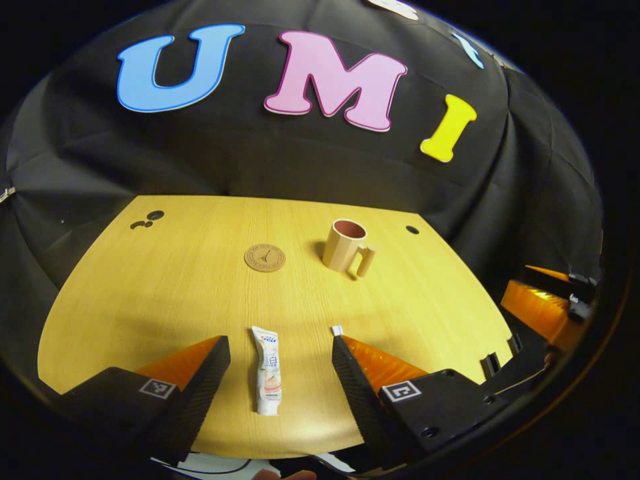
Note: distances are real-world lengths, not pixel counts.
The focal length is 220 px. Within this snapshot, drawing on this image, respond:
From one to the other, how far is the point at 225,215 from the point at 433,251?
69.0cm

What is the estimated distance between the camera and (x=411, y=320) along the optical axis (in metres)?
0.401

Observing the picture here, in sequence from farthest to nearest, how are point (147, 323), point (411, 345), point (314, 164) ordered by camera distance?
point (314, 164)
point (411, 345)
point (147, 323)

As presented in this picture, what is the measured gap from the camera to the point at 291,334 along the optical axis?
1.034 ft

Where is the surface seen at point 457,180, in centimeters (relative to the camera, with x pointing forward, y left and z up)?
(71.4, -57.5, 27.5)

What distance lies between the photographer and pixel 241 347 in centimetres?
26.9

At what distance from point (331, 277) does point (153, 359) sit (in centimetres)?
38.7

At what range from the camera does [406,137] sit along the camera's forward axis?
21.72 inches

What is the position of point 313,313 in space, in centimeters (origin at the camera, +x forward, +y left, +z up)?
(36.3, 0.9, -15.0)

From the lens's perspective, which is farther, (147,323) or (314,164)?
(314,164)

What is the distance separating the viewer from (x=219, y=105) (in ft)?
1.225

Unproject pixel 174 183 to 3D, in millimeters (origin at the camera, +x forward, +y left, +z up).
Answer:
(523, 438, 207)

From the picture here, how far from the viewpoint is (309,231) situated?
588 mm

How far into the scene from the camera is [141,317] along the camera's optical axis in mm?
238

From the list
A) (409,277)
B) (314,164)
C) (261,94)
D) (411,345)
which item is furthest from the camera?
(314,164)

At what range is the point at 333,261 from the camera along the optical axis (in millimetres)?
464

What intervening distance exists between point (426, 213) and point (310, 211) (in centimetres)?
53.3

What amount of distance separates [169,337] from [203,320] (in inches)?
2.68

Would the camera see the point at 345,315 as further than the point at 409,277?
No

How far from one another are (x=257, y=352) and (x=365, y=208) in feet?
2.187

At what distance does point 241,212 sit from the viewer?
0.585 metres

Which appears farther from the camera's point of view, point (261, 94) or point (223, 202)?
point (223, 202)

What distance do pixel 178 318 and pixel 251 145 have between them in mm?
494
